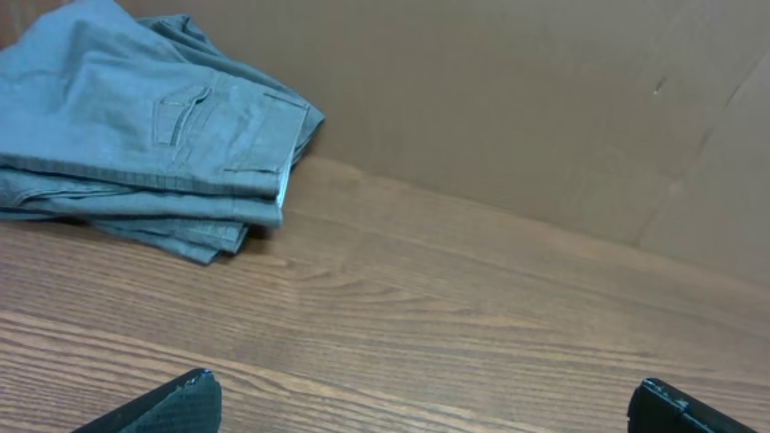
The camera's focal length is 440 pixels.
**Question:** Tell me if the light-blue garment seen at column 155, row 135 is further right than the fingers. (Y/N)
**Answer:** N.

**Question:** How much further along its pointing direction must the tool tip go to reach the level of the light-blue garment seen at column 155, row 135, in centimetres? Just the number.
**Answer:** 29.7

